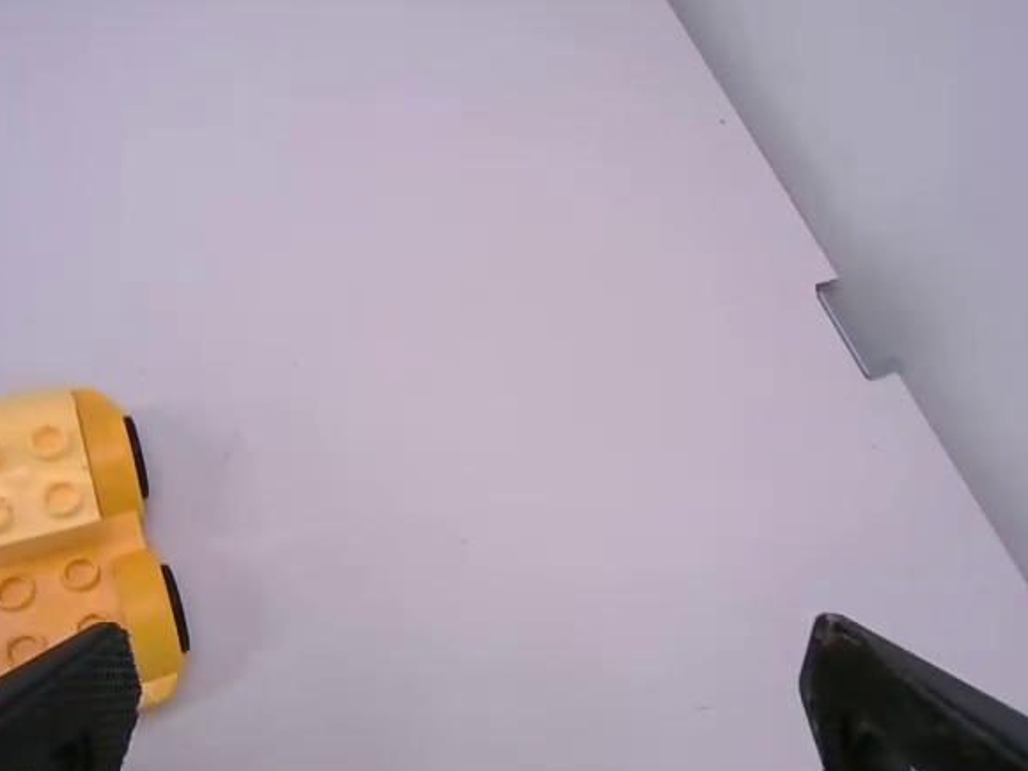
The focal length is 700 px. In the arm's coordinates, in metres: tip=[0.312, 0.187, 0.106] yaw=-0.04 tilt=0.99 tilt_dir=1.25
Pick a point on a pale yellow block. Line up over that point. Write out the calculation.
Pale yellow block: at (13, 452)
Where the gripper would land: (289, 718)
Error right in the picture ≈ -0.084 m
Error up in the picture ≈ 0.060 m
Picture right, in the arm's axes = (cos(yaw), sin(yaw)) = (cos(-0.04), sin(-0.04)) = (0.999, -0.040)
Picture up, in the arm's axes = (-sin(yaw), cos(yaw)) = (0.040, 0.999)
Move = error right × picture right + error up × picture up = -0.084 × (0.999, -0.040) + 0.060 × (0.040, 0.999) = (-0.082, 0.063) m
Target = tip + move = (0.312, 0.187) + (-0.082, 0.063) = (0.230, 0.250) m
Length of the move = √((-0.082)² + 0.063²) = 0.103 m
Lined up before the move (within 0.02 m)? 0.103 ≥ 0.02, so no
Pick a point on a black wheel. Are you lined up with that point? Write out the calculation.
Black wheel: at (167, 573)
Where the gripper would land: (289, 718)
Error right in the picture ≈ -0.043 m
Error up in the picture ≈ 0.037 m
Picture right, in the arm's axes = (cos(yaw), sin(yaw)) = (cos(-0.04), sin(-0.04)) = (0.999, -0.040)
Picture up, in the arm's axes = (-sin(yaw), cos(yaw)) = (0.040, 0.999)
Move = error right × picture right + error up × picture up = -0.043 × (0.999, -0.040) + 0.037 × (0.040, 0.999) = (-0.041, 0.039) m
Target = tip + move = (0.312, 0.187) + (-0.041, 0.039) = (0.271, 0.226) m
Length of the move = √((-0.041)² + 0.039²) = 0.057 m
Lined up (within 0.02 m)? 0.057 ≥ 0.02, so no
